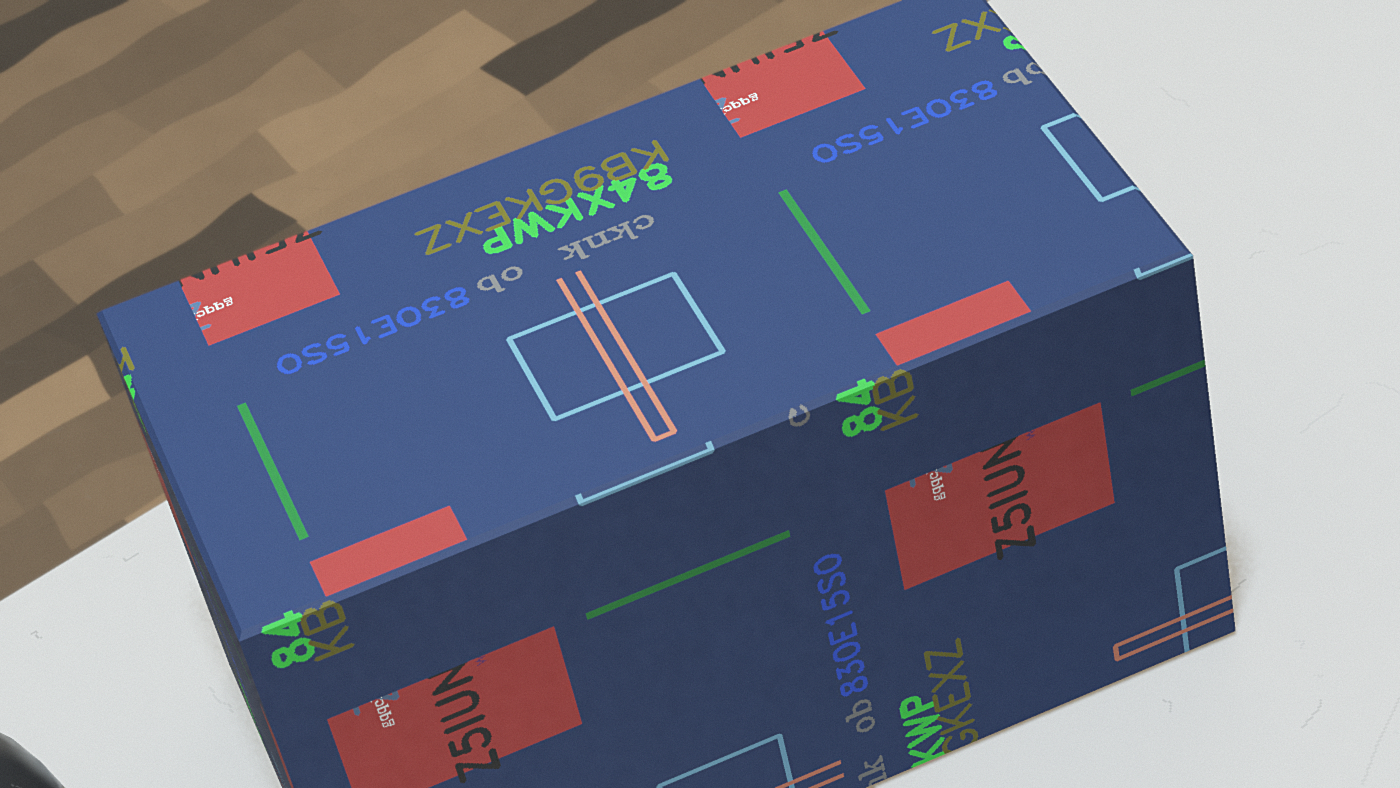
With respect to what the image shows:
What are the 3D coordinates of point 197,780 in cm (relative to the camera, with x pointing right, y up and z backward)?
(-7.1, -5.5, -54.0)

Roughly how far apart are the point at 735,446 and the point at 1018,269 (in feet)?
0.14

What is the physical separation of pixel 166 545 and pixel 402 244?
9.2 cm

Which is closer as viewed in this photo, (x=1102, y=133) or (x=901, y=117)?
(x=901, y=117)

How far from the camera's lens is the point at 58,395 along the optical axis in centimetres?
172.9

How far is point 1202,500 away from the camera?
19.94 inches

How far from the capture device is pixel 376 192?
179.6 cm

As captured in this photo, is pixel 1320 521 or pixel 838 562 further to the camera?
pixel 1320 521

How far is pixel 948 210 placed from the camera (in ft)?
1.61

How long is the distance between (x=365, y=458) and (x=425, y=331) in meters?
0.02

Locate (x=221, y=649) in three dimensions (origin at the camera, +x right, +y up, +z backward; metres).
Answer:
(-0.070, -0.037, -0.558)

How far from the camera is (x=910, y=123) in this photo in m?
0.51

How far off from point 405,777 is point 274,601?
35mm

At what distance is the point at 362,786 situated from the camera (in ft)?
1.58

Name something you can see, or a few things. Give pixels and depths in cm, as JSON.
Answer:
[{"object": "box", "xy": [703, 436], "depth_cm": 46.9}]

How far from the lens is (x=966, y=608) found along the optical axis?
1.647 feet

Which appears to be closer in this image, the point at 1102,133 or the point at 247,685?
the point at 247,685

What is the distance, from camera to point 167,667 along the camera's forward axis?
1.828 feet
